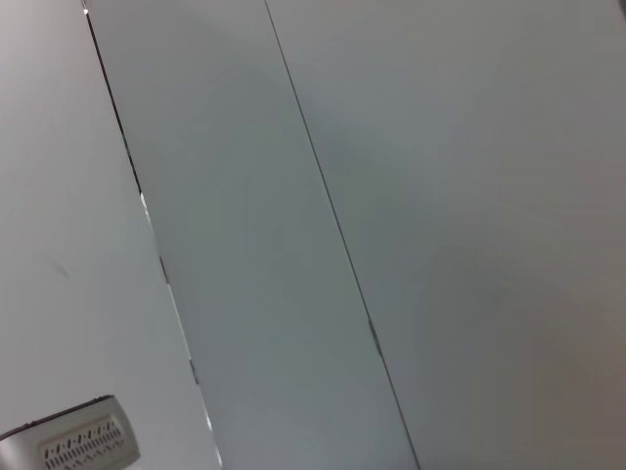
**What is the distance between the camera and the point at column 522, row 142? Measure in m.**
0.592 metres.

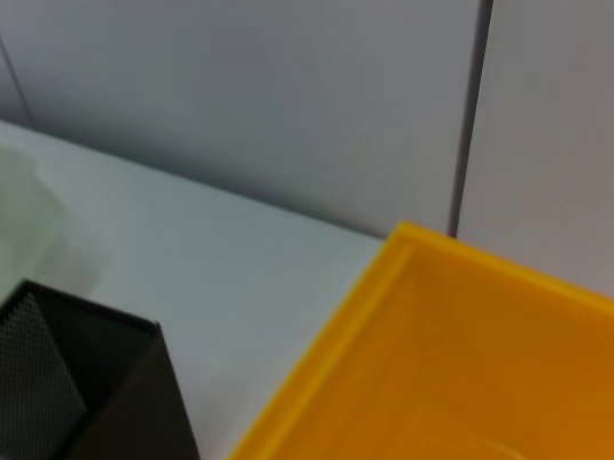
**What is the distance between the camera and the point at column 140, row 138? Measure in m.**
0.566 metres.

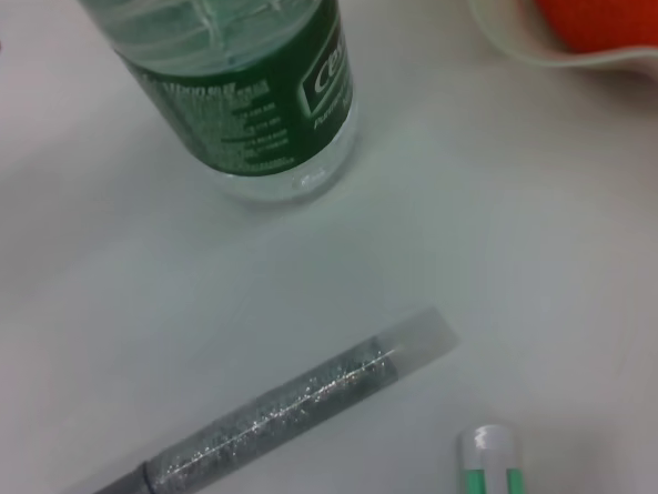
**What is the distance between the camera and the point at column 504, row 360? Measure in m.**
0.202 metres.

